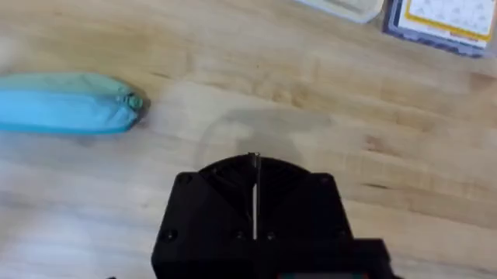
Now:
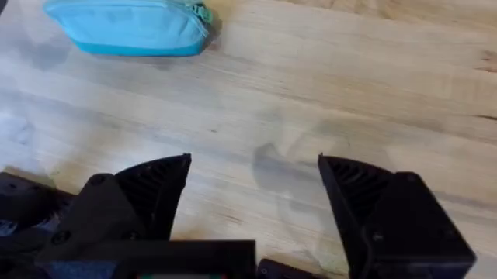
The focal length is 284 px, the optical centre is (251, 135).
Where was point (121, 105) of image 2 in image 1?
[36, 183]
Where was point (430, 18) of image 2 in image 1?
[329, 108]
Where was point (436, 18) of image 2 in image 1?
[334, 108]
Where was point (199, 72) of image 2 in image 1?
[127, 148]
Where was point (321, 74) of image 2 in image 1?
[245, 151]
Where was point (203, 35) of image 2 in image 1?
[132, 118]
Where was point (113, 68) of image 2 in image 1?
[25, 143]
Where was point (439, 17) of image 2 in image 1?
[336, 107]
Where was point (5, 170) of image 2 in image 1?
out of view
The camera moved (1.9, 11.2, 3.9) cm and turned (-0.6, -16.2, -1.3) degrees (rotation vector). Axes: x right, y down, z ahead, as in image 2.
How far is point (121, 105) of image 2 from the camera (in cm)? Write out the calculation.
In image 1: (36, 183)
Lens distortion: small
Corrected for the turn = (36, 183) rotated by (0.6, 16.2, 1.3) degrees = (142, 170)
Parallax in y = 170 − 105 = 65 px
Pixels from centre = 170 − 135 = 35 px
Depth = (focal length × move down − pixels from centre × move ahead) / parallax = (284 × 11.2 − 35 × 3.9) / 65 = (3180.8 − 136.5) / 65 = 3044.3 / 65 = 46.8 cm
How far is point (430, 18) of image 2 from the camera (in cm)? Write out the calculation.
In image 1: (329, 108)
Lens distortion: small
Corrected for the turn = (329, 108) rotated by (0.6, 16.2, 1.3) degrees = (426, 104)
Parallax in y = 104 − 18 = 86 px
Pixels from centre = 104 − 135 = -31 px
Depth = (focal length × move down − pixels from centre × move ahead) / parallax = (284 × 11.2 − (-31) × 3.9) / 86 = (3180.8 − (-120.9)) / 86 = 3301.7 / 86 = 38.4 cm
